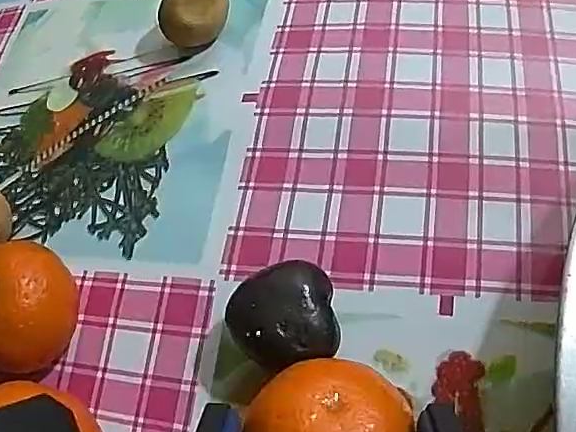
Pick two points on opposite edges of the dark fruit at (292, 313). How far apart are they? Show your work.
Real span ≈ 2.5 cm
Endpoints: (229, 332), (332, 302)
Apparent span = √((332 − 229)² + (332 − 302)²) = 107 px
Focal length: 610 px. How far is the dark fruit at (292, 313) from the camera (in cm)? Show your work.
Depth = focal length × real span / apparent span = 610 × 2.5 / 107 = 14.3 cm
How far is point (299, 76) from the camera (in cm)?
19.0
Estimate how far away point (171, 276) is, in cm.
16.9
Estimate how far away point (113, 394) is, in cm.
15.8
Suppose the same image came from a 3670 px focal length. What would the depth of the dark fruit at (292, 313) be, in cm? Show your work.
Depth = focal length × real span / apparent span = 3670 × 2.5 / 107 = 85.7 cm
